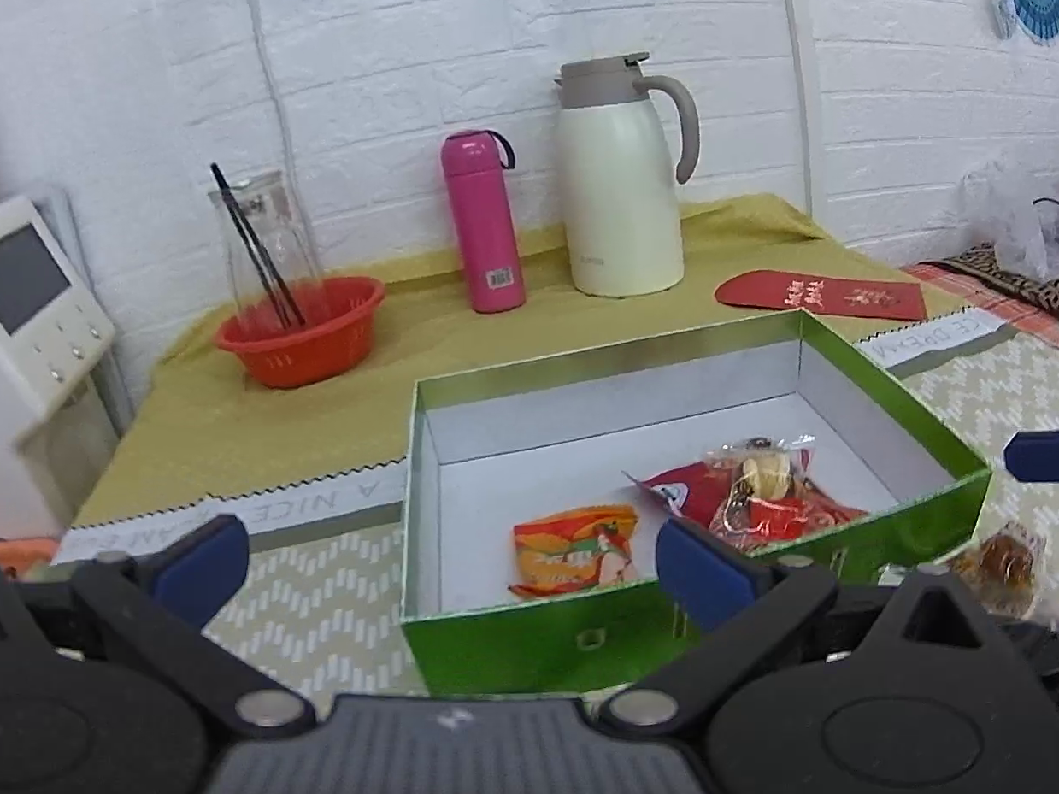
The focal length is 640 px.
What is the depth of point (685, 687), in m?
0.06
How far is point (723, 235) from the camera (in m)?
0.75
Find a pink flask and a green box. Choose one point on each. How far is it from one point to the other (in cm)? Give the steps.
Pink flask: pixel (471, 155), depth ≈ 64.2 cm
Green box: pixel (518, 441), depth ≈ 43.4 cm
Offset across the image ≈ 27.3 cm
Depth offset = 64.2 − 43.4 = 20.8 cm
Total distance = √(offset across the image² + depth offset²) = √(27.3² + 20.8²) = 34.3 cm
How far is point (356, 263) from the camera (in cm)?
74.6
